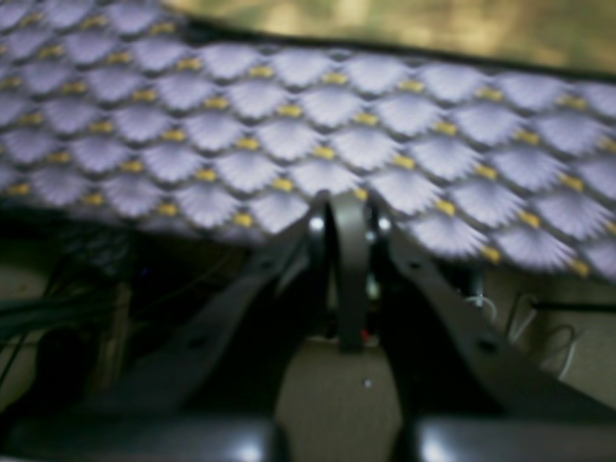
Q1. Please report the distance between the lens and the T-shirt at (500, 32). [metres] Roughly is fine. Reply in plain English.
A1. I'd estimate 0.17 m.

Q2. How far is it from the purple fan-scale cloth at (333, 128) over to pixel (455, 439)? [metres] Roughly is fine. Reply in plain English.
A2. About 0.16 m.

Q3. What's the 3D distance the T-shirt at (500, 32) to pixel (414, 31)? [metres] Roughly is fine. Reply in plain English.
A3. roughly 0.04 m

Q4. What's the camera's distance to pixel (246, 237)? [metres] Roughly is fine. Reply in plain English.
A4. I'd estimate 0.17 m.

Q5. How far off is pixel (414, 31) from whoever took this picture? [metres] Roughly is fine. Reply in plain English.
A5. Depth: 0.17 m.

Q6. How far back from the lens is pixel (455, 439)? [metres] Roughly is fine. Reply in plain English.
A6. Depth: 0.04 m.

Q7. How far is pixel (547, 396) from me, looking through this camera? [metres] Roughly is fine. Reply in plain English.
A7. Its depth is about 0.05 m.

